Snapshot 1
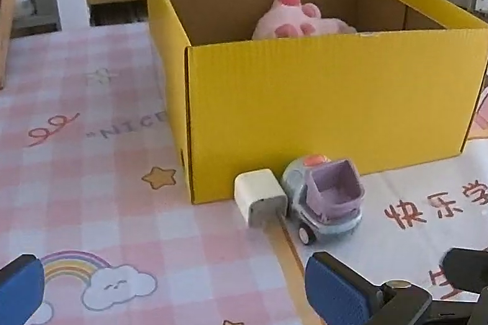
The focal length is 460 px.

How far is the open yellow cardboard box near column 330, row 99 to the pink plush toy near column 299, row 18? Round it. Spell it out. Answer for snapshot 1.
Sixteen centimetres.
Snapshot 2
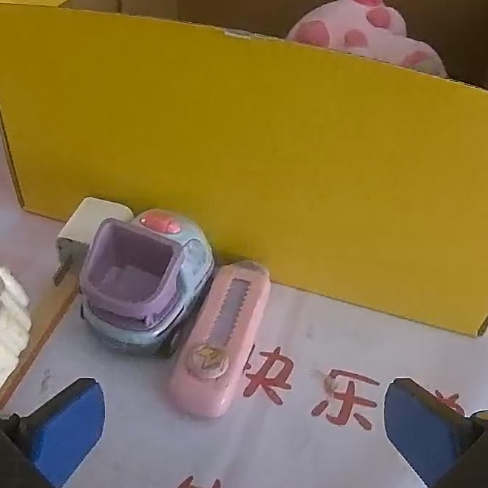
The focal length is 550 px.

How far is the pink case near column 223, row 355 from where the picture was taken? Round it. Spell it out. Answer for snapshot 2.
Twenty centimetres.
